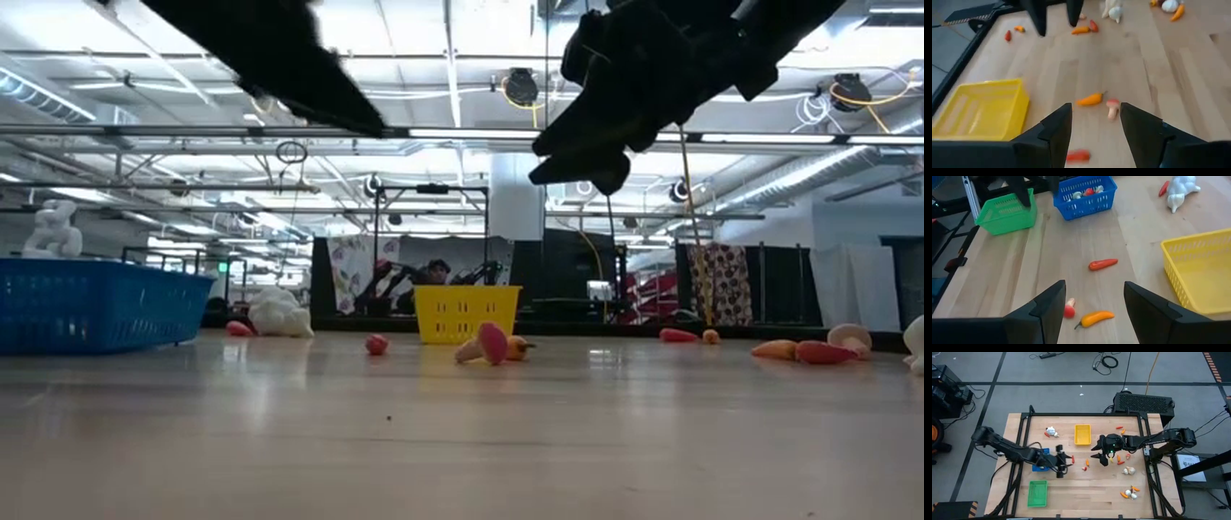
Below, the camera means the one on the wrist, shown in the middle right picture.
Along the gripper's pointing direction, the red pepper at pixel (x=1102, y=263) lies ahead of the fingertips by 17.1 cm.
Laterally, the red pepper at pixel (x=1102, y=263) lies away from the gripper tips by 2.8 cm to the right.
